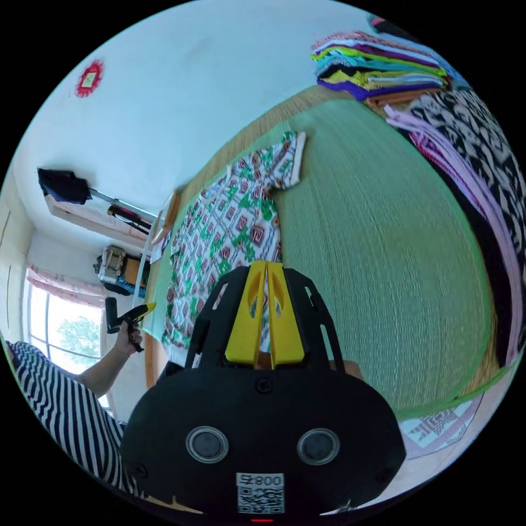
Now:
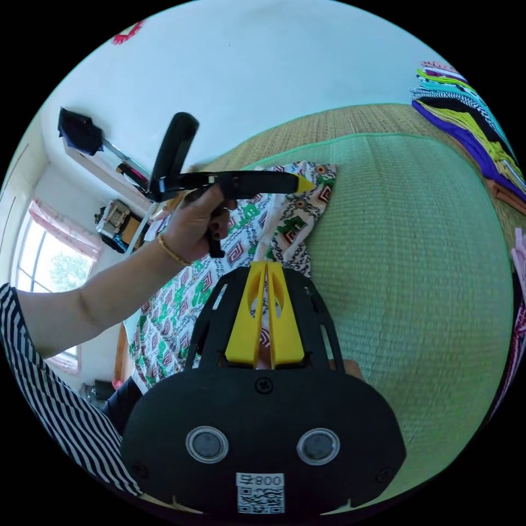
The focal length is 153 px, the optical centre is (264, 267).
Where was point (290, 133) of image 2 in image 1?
[243, 138]
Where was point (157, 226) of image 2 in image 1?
[160, 245]
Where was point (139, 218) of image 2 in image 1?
[137, 258]
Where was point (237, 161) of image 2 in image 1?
[213, 170]
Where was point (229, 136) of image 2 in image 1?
[200, 155]
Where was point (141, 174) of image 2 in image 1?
[131, 211]
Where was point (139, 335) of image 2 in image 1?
[171, 320]
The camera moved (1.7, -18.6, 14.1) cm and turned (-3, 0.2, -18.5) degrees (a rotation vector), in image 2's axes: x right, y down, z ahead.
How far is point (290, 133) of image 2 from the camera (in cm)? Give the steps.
In image 1: (243, 138)
Lens distortion: too large to triangulate
Depth ≈ 40.2 cm
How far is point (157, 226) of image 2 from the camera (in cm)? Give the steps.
In image 1: (160, 245)
Lens distortion: too large to triangulate
Depth ≈ 83.5 cm
